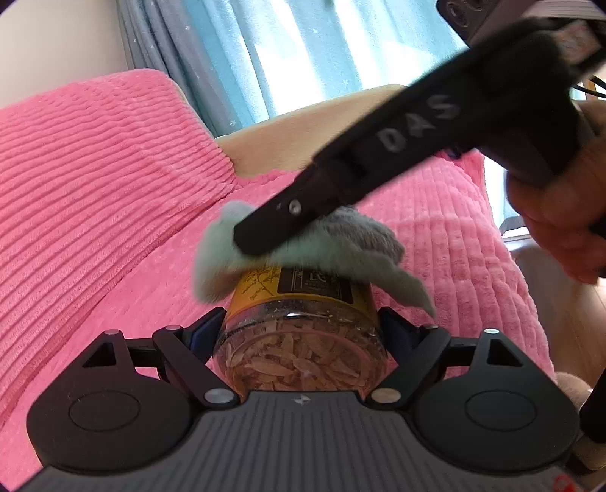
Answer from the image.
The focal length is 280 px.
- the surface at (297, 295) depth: 10 cm.
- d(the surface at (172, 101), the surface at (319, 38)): 40 cm.
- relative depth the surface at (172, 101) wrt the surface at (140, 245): 14 cm.
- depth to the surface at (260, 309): 10 cm.
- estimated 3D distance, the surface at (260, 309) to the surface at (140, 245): 42 cm.
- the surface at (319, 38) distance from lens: 57 cm.
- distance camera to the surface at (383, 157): 7 cm.
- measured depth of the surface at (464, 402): 5 cm.
